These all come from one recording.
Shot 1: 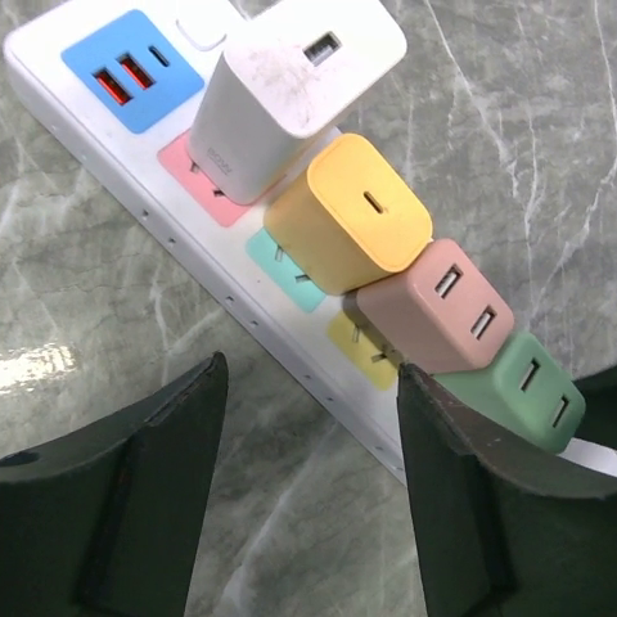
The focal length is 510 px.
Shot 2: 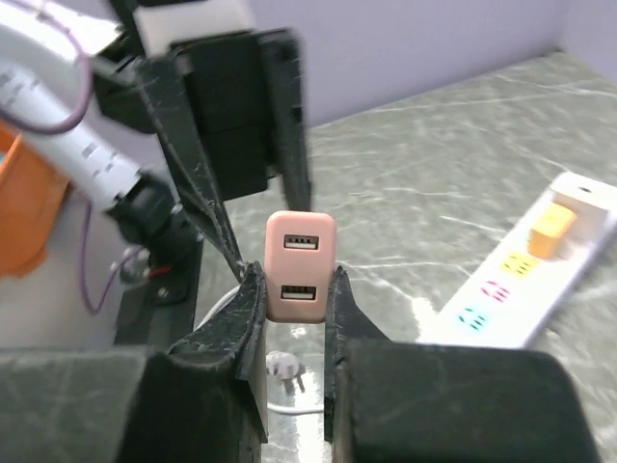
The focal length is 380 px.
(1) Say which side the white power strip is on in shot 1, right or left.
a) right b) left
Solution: b
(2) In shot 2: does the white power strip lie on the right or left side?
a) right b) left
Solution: a
